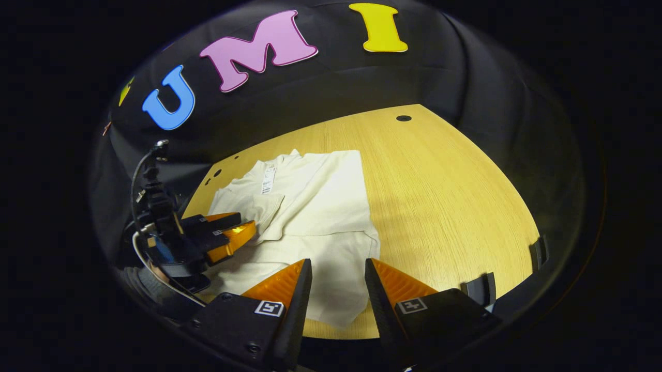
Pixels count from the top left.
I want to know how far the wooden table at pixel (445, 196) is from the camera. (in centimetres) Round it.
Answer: Around 26 centimetres.
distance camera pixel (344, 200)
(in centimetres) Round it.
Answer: Around 32 centimetres.
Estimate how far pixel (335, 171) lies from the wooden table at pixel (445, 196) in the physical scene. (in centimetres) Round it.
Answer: Around 25 centimetres.
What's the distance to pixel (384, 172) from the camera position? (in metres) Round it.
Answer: Around 0.35 metres.
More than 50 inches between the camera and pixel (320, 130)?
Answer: No.
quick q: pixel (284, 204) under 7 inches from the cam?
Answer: No.
